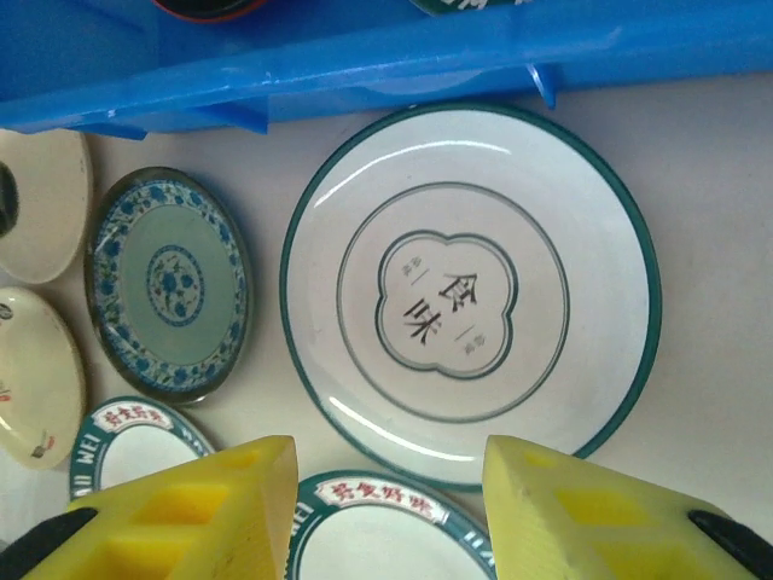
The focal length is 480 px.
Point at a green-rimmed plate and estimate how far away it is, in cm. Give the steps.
Position in the image: (471, 286)
Endpoints: (289, 347), (648, 235)
Apparent size = sqrt((648 - 289)^2 + (347 - 235)^2) = 376 px
Physical size: about 18.0 cm
Distance = focal length * physical size / apparent size = 480 * 18.0 / 376 = 23.0 cm
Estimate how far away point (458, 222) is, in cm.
22.7
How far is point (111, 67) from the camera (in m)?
0.270
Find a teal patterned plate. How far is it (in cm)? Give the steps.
Position in the image: (167, 278)
Endpoints: (168, 169), (168, 400)
Apparent size = 400 - 169 = 231 px
Physical size: about 15.0 cm
Distance = focal length * physical size / apparent size = 480 * 15.0 / 231 = 31.2 cm
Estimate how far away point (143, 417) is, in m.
0.332
